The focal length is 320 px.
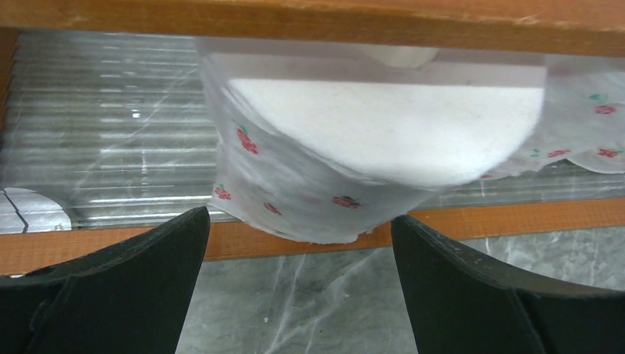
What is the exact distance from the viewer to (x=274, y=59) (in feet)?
0.264

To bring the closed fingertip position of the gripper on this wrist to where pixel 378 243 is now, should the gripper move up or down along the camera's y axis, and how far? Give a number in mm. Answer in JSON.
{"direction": "down", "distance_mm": 22}

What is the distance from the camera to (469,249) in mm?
98

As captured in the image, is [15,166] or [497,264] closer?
[497,264]

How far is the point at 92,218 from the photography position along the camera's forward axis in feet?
0.611

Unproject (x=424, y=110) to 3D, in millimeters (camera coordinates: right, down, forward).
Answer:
(29, -18, 83)

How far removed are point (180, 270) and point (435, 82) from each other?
0.107m

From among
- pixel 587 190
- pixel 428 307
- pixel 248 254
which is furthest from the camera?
pixel 587 190

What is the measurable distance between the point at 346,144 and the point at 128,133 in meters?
0.178

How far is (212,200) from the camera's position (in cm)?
19.6

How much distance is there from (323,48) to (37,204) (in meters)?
0.181

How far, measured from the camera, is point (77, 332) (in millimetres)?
66

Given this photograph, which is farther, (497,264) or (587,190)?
(587,190)

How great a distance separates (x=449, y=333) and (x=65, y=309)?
0.301 ft

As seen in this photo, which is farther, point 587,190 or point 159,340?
point 587,190

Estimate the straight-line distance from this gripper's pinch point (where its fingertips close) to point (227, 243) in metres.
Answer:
0.051

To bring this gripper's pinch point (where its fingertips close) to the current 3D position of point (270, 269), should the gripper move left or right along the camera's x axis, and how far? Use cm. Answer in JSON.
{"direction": "left", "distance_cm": 2.0}

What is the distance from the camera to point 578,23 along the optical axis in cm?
7.0

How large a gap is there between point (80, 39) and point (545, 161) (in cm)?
29.8

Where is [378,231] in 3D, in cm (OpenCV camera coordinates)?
(4.0, 3.1, 19.2)

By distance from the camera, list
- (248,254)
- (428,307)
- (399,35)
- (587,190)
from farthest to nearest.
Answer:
(587,190) > (248,254) > (428,307) > (399,35)

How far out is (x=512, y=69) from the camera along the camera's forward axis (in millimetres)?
94

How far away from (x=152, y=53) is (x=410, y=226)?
20.4 cm

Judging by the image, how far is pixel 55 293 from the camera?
6.0cm

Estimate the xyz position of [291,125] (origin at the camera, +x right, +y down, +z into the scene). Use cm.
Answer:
(-0.5, -1.3, 7.5)

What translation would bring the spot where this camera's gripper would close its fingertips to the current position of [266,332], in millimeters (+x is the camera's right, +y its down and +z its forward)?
(-21, 74, 40)

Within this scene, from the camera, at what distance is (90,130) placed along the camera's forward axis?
0.198 metres
